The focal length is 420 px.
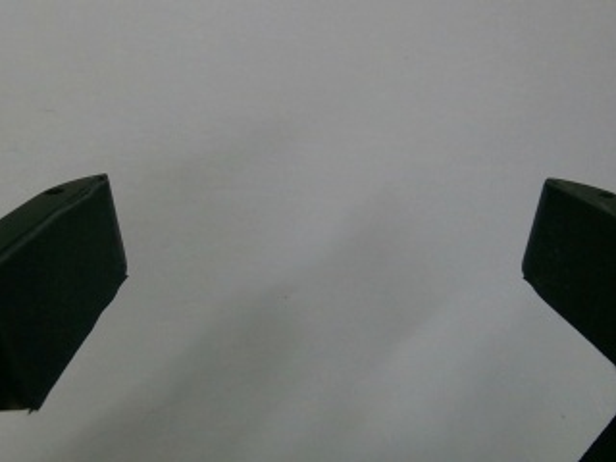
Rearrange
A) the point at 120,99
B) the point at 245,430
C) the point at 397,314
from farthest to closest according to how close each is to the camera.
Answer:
the point at 120,99 → the point at 397,314 → the point at 245,430

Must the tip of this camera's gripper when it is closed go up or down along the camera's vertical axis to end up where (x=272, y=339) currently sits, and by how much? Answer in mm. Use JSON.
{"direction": "down", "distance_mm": 43}

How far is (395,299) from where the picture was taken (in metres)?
0.16

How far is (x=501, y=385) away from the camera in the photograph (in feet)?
0.48

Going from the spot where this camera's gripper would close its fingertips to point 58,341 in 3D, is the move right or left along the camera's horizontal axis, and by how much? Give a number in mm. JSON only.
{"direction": "left", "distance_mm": 45}

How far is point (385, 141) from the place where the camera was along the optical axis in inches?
7.58

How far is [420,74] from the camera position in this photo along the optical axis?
0.706ft

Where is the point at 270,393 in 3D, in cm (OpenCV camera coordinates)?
(-1.3, 5.4, 13.8)

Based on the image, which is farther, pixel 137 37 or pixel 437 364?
pixel 137 37

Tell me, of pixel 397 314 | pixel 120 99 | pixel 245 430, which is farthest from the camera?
pixel 120 99

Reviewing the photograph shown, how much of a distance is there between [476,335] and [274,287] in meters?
0.08

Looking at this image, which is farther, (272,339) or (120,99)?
(120,99)

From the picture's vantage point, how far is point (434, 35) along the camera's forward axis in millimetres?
230

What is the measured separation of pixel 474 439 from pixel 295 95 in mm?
160

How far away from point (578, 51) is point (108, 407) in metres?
0.29

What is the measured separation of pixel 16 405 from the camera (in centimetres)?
6.3

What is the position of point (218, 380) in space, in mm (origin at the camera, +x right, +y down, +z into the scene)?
(-30, 50, 138)

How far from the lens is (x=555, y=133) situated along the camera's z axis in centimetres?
20.6

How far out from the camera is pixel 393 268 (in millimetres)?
164

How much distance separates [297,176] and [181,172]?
4.8 centimetres

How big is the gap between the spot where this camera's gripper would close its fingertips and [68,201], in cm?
5.7

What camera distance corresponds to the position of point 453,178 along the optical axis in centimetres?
18.7

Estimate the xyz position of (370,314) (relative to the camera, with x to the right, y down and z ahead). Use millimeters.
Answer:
(23, 31, 154)

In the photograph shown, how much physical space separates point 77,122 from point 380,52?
0.15 metres

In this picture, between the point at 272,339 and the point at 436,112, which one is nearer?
the point at 272,339

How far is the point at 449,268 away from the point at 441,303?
0.050 ft

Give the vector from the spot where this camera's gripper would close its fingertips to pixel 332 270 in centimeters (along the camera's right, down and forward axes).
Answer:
(0.6, 2.0, 5.3)
